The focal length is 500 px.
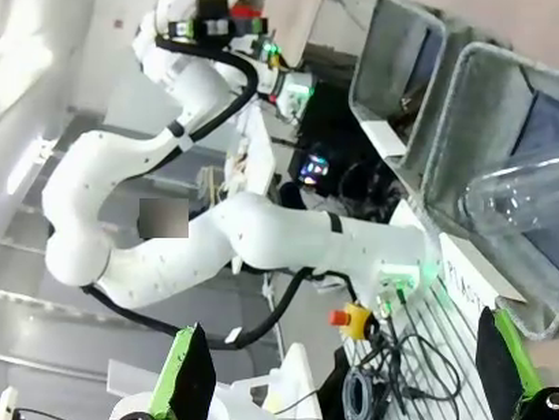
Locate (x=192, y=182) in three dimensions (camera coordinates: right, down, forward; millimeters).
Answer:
(-959, -298, 5408)

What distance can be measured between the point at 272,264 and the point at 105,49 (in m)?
5.070

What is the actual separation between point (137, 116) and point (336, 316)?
16.459 feet

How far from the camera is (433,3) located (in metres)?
0.850

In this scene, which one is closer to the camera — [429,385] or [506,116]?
[506,116]

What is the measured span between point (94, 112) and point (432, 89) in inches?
221.87

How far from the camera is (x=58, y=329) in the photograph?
3502mm

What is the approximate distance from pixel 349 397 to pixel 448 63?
0.749 meters

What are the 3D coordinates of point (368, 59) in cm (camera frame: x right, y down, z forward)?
(15.8, -27.4, 87.0)

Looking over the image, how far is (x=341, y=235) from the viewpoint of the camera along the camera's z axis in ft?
3.051

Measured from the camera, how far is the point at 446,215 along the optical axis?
1.980 ft

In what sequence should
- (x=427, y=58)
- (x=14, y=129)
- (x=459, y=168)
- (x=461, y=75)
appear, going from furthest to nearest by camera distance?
(x=14, y=129) > (x=427, y=58) > (x=459, y=168) > (x=461, y=75)

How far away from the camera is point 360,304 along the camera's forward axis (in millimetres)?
1111

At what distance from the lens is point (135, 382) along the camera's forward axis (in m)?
1.258

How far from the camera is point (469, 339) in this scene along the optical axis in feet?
2.593

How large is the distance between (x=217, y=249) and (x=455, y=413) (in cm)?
50.3

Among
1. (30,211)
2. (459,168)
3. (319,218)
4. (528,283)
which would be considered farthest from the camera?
(30,211)

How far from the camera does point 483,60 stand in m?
0.535

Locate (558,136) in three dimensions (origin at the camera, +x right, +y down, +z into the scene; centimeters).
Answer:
(31.2, -8.5, 49.7)

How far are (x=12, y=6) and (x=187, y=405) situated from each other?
3837 mm

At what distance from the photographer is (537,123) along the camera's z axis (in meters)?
0.534

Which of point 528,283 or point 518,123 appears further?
point 518,123

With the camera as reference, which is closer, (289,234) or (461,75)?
(461,75)
